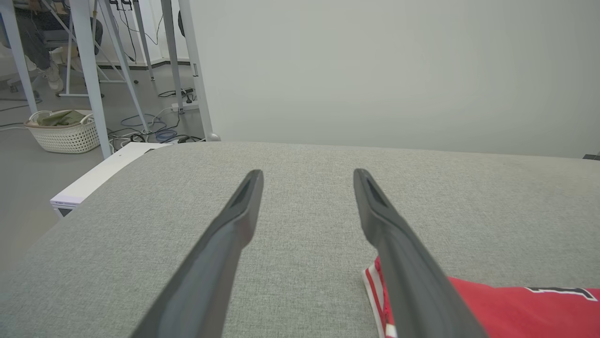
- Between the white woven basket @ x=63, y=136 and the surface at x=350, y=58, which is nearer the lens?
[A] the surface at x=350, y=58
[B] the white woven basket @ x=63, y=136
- A
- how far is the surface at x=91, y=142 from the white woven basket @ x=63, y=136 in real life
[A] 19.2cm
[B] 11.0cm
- B
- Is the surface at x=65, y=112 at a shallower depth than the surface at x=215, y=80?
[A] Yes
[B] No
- B
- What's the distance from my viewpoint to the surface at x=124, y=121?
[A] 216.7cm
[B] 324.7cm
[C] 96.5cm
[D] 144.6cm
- D
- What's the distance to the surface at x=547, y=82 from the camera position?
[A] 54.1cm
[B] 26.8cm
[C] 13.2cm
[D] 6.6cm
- A
